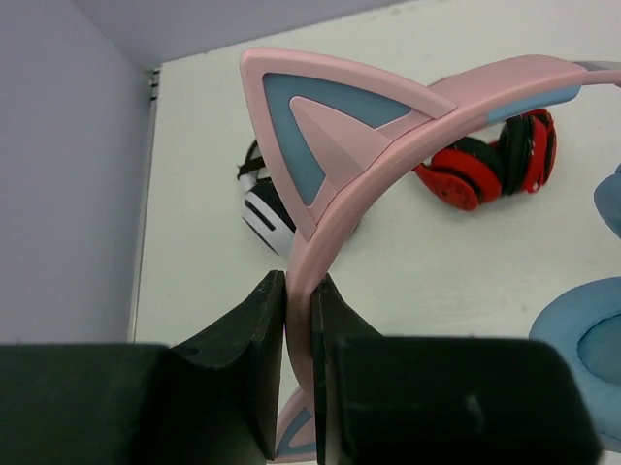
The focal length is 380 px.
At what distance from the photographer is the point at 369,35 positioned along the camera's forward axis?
58.4 cm

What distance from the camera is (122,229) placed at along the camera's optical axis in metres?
0.59

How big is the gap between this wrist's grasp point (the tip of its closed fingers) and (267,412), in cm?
6.3

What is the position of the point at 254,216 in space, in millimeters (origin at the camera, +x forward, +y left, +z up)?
(435, 67, 24)

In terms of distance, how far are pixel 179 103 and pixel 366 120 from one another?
62.4 cm

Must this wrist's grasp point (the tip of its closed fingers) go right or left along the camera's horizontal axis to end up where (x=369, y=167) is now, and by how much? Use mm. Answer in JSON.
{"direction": "right", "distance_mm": 21}

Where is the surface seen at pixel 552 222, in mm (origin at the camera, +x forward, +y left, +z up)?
(436, -278, 17)

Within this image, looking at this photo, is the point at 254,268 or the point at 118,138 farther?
the point at 118,138

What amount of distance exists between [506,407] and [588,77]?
9.2 centimetres

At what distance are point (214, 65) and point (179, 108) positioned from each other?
96mm

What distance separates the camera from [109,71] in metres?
0.61

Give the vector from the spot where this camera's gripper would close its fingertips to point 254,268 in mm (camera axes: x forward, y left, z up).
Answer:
(364, 73, -26)

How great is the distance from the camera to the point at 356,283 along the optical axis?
1.551 feet

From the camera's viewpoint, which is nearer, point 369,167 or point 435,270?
point 369,167

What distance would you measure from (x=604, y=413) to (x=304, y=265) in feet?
0.47

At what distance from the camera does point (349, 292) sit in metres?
0.47

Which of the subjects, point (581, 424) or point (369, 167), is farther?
point (369, 167)

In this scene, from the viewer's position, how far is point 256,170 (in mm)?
509

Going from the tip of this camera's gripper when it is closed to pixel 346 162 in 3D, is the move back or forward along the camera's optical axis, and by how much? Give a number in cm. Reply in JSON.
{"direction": "back", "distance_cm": 4.6}

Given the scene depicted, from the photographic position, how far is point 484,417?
30 mm

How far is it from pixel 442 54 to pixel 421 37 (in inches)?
1.83

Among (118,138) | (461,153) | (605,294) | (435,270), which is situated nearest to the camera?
(605,294)

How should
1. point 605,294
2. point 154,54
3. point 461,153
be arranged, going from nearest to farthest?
point 605,294 → point 461,153 → point 154,54

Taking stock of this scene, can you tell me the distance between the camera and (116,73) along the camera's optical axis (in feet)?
2.05

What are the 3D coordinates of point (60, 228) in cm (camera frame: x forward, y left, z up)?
(48.0, 32.3, 1.2)

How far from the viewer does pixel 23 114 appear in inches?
17.78

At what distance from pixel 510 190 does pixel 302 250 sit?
373mm
